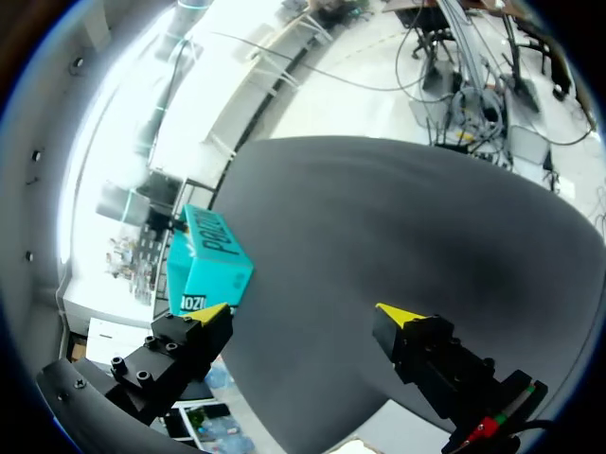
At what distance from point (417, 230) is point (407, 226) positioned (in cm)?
1.6

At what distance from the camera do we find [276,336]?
382 millimetres

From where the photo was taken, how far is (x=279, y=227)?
1.520 ft

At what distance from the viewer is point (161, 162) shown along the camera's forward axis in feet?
7.12

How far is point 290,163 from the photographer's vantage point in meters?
0.51

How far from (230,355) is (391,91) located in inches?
75.57

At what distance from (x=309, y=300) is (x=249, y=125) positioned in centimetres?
320.9

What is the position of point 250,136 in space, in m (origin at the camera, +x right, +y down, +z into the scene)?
(-0.860, -1.539, 2.892)

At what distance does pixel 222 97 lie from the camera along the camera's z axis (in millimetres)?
2325

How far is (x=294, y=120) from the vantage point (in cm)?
209.6

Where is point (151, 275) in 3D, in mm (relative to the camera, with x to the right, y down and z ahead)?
(-2393, 687, 2412)

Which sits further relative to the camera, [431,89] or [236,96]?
[236,96]

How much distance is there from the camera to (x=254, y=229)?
542mm

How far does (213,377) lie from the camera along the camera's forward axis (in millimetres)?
1366

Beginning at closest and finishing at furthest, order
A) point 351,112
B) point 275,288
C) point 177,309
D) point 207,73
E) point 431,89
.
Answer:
point 275,288, point 177,309, point 431,89, point 351,112, point 207,73

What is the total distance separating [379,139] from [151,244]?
3001 mm

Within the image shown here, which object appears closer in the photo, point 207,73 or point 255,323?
point 255,323

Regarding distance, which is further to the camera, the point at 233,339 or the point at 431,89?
the point at 431,89

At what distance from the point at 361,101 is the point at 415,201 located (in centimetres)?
163.5

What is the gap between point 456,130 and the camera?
0.71m

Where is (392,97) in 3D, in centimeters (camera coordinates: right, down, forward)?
(69.5, -105.1, 119.5)

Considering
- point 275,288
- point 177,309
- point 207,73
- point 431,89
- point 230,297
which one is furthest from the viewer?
point 207,73

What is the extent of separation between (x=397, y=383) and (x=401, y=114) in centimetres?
147.6
